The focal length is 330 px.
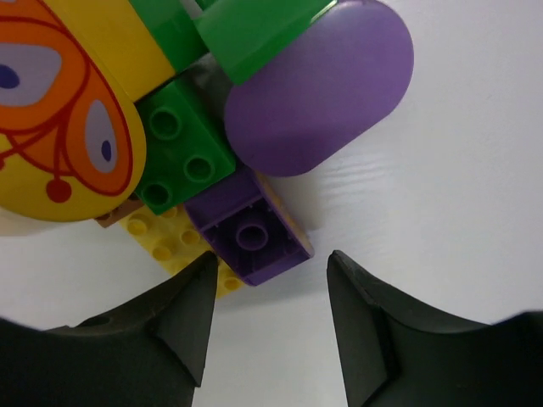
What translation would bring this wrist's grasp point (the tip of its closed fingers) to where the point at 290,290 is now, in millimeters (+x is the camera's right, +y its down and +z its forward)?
(10, 22, 30)

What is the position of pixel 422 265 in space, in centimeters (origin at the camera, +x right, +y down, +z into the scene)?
(7.9, 3.2, 17.9)

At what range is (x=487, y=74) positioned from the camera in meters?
0.133

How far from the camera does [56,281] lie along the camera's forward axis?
163mm

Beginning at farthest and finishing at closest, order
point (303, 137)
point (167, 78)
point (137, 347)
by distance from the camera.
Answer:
1. point (303, 137)
2. point (167, 78)
3. point (137, 347)

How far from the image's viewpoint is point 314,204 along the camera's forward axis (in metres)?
0.155

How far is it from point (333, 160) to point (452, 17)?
6.8 centimetres

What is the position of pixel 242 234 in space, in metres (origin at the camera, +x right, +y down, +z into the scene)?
(-0.014, 0.012, 0.136)

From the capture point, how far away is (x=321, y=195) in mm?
153

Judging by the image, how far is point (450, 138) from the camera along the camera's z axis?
0.145 meters

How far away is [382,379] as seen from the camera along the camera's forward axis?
0.070m

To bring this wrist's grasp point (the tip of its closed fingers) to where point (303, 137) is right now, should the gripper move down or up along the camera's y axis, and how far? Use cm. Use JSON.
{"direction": "up", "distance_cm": 4.5}

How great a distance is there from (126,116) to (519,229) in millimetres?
192

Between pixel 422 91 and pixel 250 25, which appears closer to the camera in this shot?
pixel 250 25

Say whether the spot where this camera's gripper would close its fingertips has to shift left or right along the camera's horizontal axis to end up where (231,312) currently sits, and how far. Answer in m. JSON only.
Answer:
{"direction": "left", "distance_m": 0.022}

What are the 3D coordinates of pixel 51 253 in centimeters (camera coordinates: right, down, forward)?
(-10.5, 2.2, 15.5)

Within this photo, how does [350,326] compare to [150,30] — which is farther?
[350,326]

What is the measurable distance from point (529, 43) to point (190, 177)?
13.9cm

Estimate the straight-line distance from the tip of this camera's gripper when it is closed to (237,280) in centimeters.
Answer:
2.0

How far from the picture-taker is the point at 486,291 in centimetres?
19.3

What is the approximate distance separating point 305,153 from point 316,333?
0.422 feet

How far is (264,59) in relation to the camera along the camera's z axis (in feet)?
0.282

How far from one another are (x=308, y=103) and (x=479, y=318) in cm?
18.5

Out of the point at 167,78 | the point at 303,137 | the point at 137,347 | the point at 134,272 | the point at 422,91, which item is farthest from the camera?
the point at 134,272

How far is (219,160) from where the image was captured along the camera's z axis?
10.2cm

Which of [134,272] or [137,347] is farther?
[134,272]
